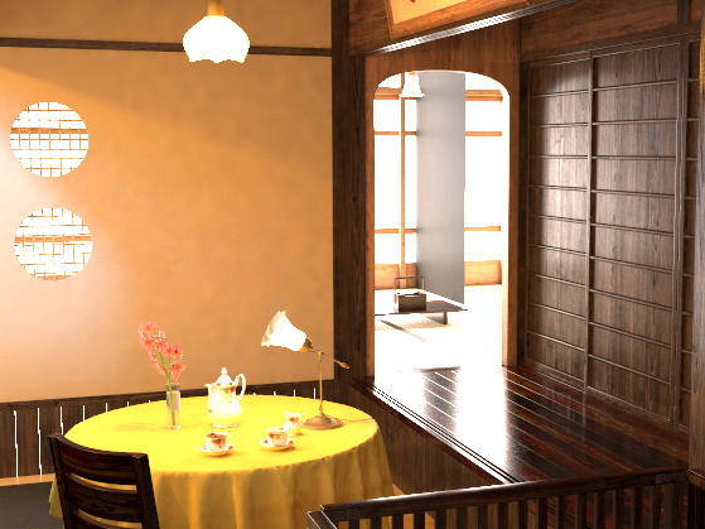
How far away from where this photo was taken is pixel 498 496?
3087mm

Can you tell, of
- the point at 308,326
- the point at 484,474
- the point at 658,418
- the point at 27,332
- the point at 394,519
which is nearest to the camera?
the point at 394,519

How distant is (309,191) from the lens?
22.7ft

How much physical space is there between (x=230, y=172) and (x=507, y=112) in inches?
73.5

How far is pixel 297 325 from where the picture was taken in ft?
22.9

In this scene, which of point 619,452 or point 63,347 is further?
point 63,347

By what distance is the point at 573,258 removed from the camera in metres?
6.74

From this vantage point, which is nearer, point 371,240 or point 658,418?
point 658,418

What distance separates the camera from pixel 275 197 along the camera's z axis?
685 cm

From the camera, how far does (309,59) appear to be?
682 centimetres

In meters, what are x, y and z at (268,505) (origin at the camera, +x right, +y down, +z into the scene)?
(-0.32, 0.91, 4.22)

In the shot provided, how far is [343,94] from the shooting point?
690 centimetres

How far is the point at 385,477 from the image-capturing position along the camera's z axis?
4.83m

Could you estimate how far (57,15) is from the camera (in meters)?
6.40

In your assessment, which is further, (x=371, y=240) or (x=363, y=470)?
(x=371, y=240)

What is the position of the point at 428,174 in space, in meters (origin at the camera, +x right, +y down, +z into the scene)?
(0.76, -0.90, 11.20)

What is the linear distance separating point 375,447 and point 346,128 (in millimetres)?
2804

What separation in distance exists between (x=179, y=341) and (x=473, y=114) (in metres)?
10.3

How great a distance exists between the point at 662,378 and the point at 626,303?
514 mm

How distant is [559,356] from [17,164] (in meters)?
3.42

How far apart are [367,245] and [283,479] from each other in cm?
299

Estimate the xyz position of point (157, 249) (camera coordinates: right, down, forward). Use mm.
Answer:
(-1148, -89, 6679)

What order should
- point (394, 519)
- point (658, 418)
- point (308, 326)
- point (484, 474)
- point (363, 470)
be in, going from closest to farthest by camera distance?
point (394, 519), point (363, 470), point (484, 474), point (658, 418), point (308, 326)
